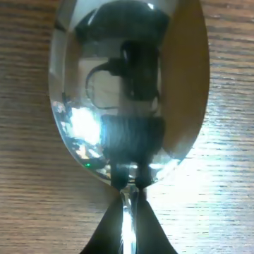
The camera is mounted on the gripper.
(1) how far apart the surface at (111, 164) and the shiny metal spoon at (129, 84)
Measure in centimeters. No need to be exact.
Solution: Around 3 centimeters.
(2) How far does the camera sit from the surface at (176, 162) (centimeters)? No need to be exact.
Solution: It's 8 centimeters away.
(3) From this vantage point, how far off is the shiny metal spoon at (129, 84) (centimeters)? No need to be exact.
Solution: Its depth is about 6 centimeters.
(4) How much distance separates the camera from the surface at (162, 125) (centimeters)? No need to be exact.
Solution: The depth is 7 centimeters.
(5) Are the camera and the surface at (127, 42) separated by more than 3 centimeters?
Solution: Yes.
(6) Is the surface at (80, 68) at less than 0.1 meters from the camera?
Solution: Yes.
